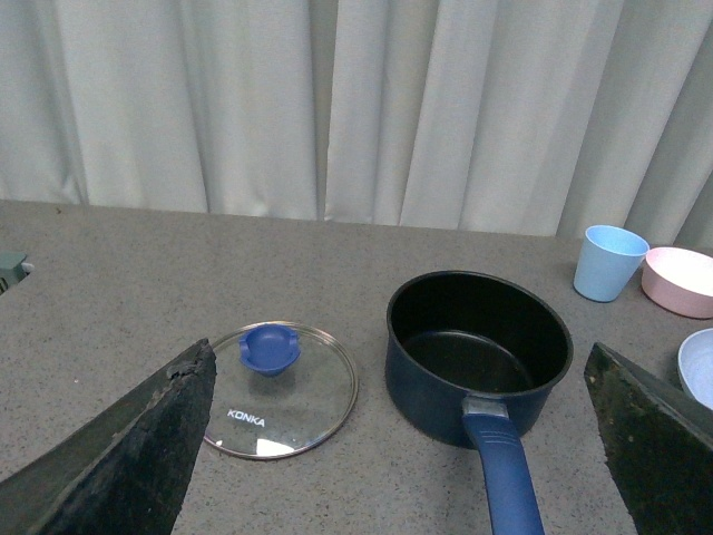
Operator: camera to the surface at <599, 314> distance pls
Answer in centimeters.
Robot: 57.6
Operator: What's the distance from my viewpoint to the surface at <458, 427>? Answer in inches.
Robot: 14.7
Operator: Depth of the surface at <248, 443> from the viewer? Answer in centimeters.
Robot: 38.3
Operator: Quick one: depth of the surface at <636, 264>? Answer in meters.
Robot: 0.554
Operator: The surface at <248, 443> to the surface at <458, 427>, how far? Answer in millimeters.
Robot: 180
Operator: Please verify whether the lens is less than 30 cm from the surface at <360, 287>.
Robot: No
